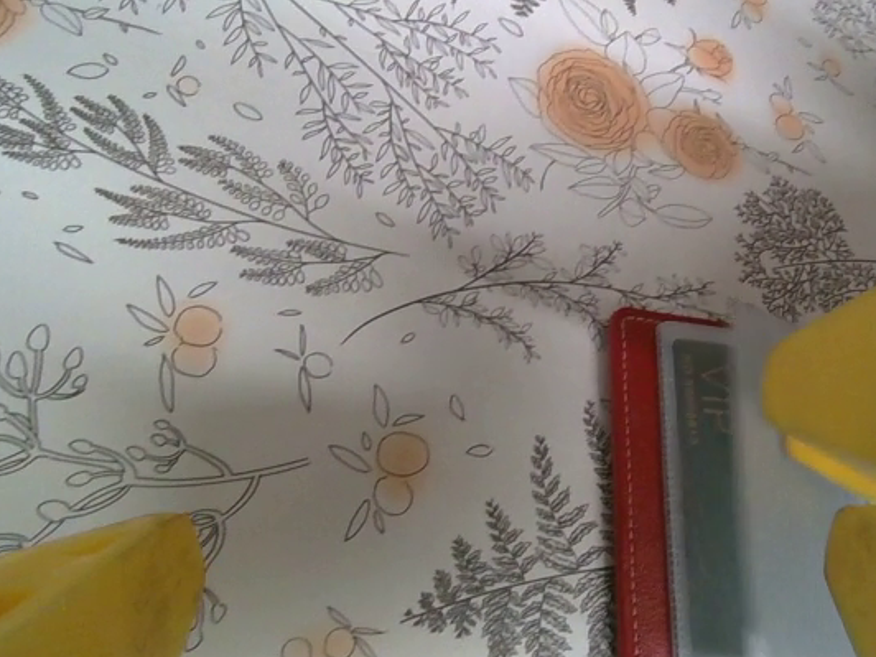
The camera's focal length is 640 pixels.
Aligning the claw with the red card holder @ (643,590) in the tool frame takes 3.3 cm to the right and 6.2 cm down.
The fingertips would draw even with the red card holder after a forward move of 4.3 cm.
